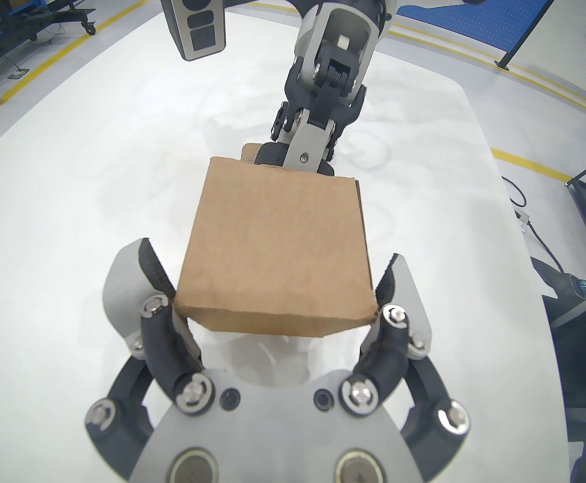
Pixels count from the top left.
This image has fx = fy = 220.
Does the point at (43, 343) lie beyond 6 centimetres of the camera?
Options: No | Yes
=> Yes
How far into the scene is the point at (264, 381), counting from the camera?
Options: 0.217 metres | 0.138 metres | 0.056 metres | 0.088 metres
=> 0.138 metres
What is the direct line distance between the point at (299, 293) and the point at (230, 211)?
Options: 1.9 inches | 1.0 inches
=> 1.9 inches
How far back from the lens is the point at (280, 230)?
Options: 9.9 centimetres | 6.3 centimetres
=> 9.9 centimetres
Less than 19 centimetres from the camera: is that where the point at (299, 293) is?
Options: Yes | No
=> Yes
